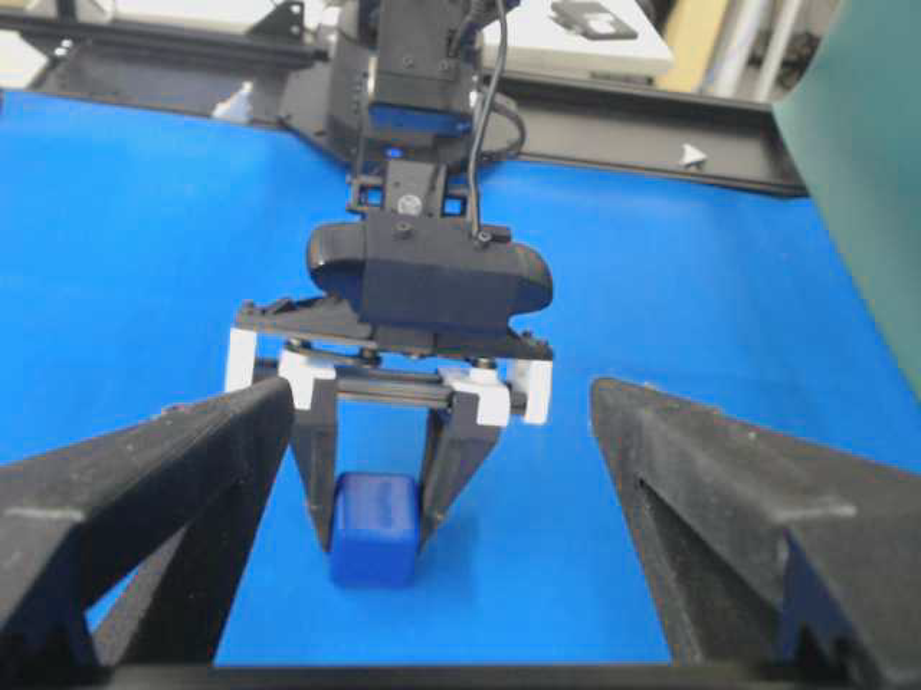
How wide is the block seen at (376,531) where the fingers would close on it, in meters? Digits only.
0.04
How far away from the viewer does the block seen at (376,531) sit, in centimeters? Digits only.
42
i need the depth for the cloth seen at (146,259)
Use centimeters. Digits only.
61
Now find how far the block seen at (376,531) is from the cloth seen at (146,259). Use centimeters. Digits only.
29
